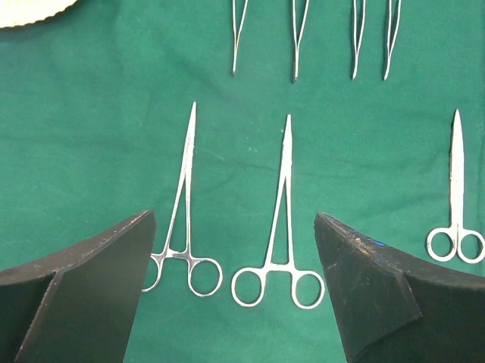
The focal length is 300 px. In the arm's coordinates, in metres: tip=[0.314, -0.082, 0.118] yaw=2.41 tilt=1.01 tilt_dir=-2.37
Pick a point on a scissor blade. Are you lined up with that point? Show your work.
Scissor blade: at (457, 158)
Going straight down, the gripper lands at: (223, 221)
Offset right in the image ≈ 0.208 m
Offset up in the image ≈ 0.056 m
Image right, in the arm's axes = (cos(yaw), sin(yaw)) = (cos(2.41), sin(2.41)) = (-0.744, 0.668)
Image up, in the arm's axes = (-sin(yaw), cos(yaw)) = (-0.668, -0.744)
Move = offset right × image right + offset up × image up = 0.208 × (-0.744, 0.668) + 0.056 × (-0.668, -0.744) = (-0.192, 0.097) m
Target = tip + move = (0.314, -0.082) + (-0.192, 0.097) = (0.122, 0.015) m
Distance to move = √((-0.192)² + 0.097²) = 0.215 m
Lined up (within 0.02 m)? 0.215 ≥ 0.02, so no
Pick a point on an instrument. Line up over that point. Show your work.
Instrument: at (270, 266)
Going straight down, the gripper lands at: (223, 221)
Offset right in the image ≈ 0.038 m
Offset up in the image ≈ -0.037 m
Image right, in the arm's axes = (cos(yaw), sin(yaw)) = (cos(2.41), sin(2.41)) = (-0.744, 0.668)
Image up, in the arm's axes = (-sin(yaw), cos(yaw)) = (-0.668, -0.744)
Move = offset right × image right + offset up × image up = 0.038 × (-0.744, 0.668) + (-0.037) × (-0.668, -0.744) = (-0.004, 0.053) m
Target = tip + move = (0.314, -0.082) + (-0.004, 0.053) = (0.310, -0.029) m
Distance to move = √((-0.004)² + 0.053²) = 0.053 m
Lined up to begin with (within 0.02 m)? 0.053 ≥ 0.02, so no
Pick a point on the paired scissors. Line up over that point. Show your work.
Paired scissors: at (455, 231)
Going straight down, the gripper lands at: (223, 221)
Offset right in the image ≈ 0.202 m
Offset up in the image ≈ -0.008 m
Image right, in the arm's axes = (cos(yaw), sin(yaw)) = (cos(2.41), sin(2.41)) = (-0.744, 0.668)
Image up, in the arm's axes = (-sin(yaw), cos(yaw)) = (-0.668, -0.744)
Move = offset right × image right + offset up × image up = 0.202 × (-0.744, 0.668) + (-0.008) × (-0.668, -0.744) = (-0.145, 0.141) m
Target = tip + move = (0.314, -0.082) + (-0.145, 0.141) = (0.169, 0.059) m
Distance to move = √((-0.145)² + 0.141²) = 0.202 m
Lined up to begin with (within 0.02 m)? 0.202 ≥ 0.02, so no
